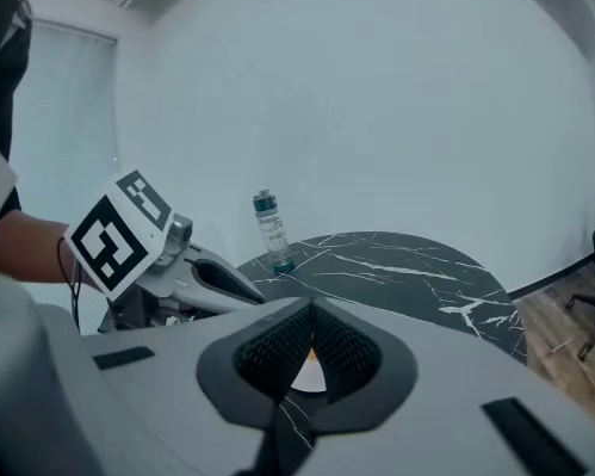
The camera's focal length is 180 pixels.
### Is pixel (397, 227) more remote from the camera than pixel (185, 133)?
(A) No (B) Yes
A

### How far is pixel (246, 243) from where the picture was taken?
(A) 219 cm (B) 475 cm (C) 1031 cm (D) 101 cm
D

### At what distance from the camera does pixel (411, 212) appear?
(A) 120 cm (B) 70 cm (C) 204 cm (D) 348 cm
B

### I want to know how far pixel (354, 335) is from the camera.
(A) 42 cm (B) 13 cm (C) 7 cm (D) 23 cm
C

